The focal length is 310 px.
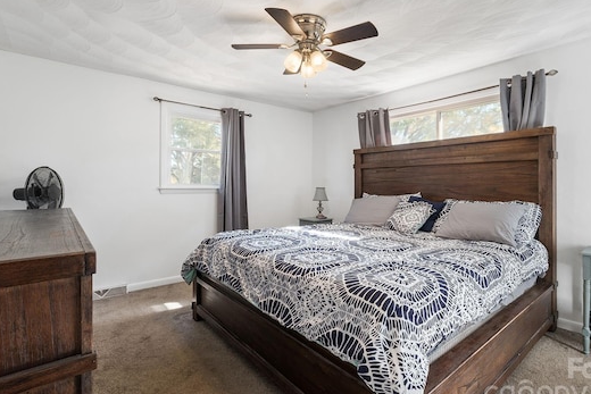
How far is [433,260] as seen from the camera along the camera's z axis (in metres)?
1.82

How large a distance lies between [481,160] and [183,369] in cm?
299

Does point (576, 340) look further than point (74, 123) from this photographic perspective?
No

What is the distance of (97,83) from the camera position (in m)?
3.41

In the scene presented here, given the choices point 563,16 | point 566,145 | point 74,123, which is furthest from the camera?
point 74,123

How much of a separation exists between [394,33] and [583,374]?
2694 mm

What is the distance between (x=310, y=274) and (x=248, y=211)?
2892 mm

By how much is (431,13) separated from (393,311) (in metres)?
1.99

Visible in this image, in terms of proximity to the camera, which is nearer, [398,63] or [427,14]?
[427,14]

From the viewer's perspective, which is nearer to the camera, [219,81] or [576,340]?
[576,340]

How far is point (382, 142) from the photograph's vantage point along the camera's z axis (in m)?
3.84

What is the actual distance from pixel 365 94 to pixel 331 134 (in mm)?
886

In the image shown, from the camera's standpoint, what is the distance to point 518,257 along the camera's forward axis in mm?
2102

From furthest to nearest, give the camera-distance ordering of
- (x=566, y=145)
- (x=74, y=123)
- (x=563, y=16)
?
(x=74, y=123) > (x=566, y=145) > (x=563, y=16)

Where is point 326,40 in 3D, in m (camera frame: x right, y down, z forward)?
(0.22, -1.06, 2.06)

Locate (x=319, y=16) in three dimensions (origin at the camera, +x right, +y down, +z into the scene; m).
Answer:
(0.18, -1.25, 2.11)

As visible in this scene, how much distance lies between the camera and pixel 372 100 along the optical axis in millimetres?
4123

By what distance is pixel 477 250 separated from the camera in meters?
2.09

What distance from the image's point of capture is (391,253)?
6.73 ft

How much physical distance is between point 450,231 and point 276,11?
6.92ft

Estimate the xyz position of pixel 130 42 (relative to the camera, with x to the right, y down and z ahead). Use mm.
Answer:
(-1380, -1309, 2721)

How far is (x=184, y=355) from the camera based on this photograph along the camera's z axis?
2343 millimetres

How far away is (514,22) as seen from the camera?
2.12 m
